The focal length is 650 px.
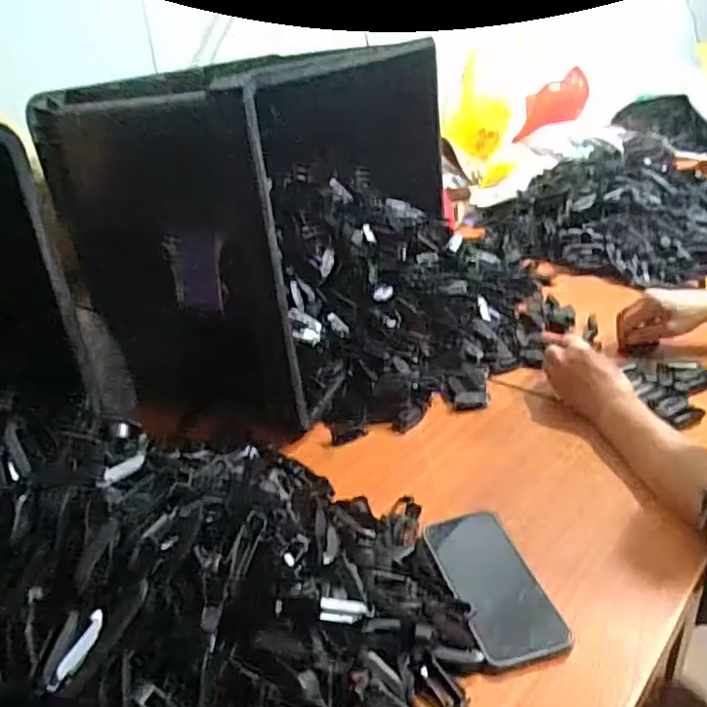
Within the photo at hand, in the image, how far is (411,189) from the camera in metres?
1.169

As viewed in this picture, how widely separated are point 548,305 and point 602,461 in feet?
1.379

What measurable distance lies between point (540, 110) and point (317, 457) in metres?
1.371

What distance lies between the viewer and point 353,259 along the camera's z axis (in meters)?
0.990

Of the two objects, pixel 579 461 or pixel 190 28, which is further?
pixel 190 28

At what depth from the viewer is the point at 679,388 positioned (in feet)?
2.678

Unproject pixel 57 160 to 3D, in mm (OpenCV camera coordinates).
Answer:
(-362, -236, 795)

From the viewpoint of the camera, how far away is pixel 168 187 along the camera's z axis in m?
0.869

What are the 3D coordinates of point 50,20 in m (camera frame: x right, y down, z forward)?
(-0.477, -0.525, 1.024)

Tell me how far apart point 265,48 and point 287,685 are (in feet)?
3.708

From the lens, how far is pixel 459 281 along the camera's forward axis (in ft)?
3.368

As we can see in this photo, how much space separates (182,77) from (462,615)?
0.819 m

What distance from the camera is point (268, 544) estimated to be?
1.665 ft

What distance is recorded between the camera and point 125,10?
1.103 meters

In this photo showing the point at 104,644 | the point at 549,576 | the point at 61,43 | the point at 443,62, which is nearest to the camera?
the point at 104,644

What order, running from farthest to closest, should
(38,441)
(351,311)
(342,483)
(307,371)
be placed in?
1. (351,311)
2. (307,371)
3. (342,483)
4. (38,441)

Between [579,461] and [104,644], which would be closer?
[104,644]

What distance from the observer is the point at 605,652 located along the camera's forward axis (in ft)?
1.702

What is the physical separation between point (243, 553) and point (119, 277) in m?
0.502

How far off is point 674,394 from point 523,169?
956 millimetres

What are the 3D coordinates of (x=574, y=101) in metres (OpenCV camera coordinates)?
(0.578, -0.659, 1.700)

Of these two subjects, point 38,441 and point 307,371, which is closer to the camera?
point 38,441

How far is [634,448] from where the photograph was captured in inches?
27.47
